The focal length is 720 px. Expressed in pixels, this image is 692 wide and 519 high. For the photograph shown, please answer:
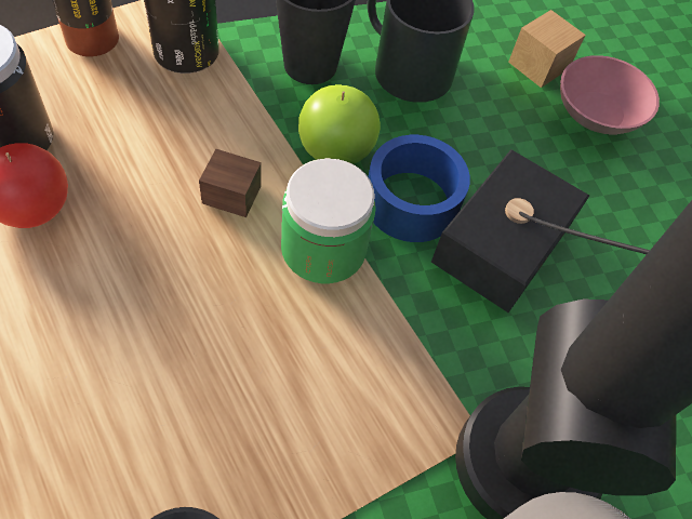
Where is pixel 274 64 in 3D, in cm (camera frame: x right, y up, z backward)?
(-8.2, 22.4, -81.8)

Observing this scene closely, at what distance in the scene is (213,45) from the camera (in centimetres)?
78.4

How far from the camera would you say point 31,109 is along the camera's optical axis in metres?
0.667

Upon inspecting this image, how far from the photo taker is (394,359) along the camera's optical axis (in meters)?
0.640

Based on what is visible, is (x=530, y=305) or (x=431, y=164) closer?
(x=530, y=305)

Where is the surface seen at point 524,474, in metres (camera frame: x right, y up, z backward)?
(0.131, -0.158, -0.532)

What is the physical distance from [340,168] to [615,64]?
0.394m

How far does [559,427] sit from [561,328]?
0.223ft

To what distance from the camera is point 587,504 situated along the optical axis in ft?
1.117

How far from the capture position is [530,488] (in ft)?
1.780

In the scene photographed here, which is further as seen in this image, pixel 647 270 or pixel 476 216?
pixel 476 216

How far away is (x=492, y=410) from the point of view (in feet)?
1.927

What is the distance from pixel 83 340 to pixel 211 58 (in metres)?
0.350

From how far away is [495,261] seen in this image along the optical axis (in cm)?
64.0

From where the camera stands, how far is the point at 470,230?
65.4cm

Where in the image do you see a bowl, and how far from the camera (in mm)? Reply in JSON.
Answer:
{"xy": [608, 94], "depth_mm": 834}

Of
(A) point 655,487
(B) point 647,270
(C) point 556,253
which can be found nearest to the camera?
(B) point 647,270

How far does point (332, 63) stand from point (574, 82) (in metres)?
0.279

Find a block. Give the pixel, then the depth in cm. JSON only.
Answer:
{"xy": [230, 183], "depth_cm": 67.6}
